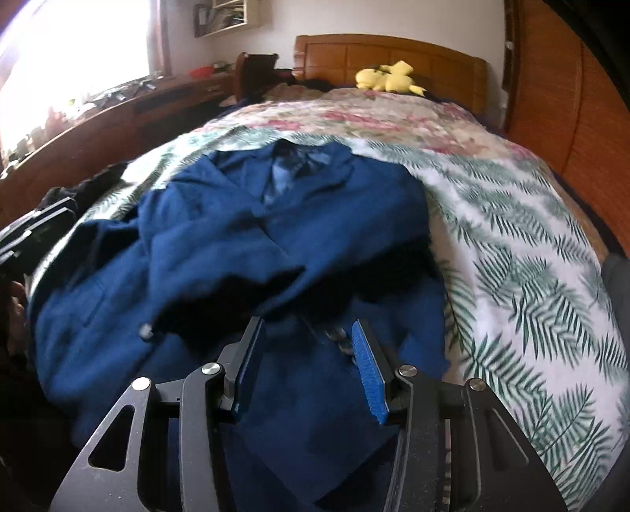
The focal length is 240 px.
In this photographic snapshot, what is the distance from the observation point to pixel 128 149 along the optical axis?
0.953 meters

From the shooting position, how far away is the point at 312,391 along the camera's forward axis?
14.0cm

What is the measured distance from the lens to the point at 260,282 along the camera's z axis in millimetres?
190

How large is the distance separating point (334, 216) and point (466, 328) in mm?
191

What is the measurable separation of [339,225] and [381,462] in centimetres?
21.7

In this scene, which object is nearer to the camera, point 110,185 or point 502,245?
point 502,245

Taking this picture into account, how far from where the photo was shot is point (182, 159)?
0.505 metres

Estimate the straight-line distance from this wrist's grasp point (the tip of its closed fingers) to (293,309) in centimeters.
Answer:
5.8

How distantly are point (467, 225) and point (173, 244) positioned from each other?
0.388 metres

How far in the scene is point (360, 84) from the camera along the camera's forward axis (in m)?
1.268

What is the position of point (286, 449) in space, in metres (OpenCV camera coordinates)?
(-0.012, 0.110, 0.110)

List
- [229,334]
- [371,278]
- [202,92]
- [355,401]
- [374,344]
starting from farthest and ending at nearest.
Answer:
1. [202,92]
2. [371,278]
3. [229,334]
4. [355,401]
5. [374,344]

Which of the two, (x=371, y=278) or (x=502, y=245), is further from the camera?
(x=502, y=245)

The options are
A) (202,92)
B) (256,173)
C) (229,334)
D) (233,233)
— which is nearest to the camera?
(229,334)

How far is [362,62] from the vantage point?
1.287 m

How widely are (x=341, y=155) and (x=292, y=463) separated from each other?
0.462 metres

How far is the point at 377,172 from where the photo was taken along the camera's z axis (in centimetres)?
37.4

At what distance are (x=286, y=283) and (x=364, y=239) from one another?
3.36 inches

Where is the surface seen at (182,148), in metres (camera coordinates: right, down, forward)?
(-0.388, -0.349, 0.614)

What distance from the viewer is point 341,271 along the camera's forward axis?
0.203 meters

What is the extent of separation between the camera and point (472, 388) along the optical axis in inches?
2.40

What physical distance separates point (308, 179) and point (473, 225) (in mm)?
268

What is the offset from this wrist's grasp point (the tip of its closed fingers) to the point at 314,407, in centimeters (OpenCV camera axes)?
(0.2, 5.4, 0.2)

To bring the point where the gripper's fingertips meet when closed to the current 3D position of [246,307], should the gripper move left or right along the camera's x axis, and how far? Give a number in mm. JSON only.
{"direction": "left", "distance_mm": 49}

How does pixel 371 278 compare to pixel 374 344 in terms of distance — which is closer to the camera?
pixel 374 344

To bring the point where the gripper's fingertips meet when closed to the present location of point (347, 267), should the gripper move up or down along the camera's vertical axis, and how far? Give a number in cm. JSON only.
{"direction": "up", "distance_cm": 3.1}

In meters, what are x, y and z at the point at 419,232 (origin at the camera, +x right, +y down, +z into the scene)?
(0.122, -0.031, 0.244)
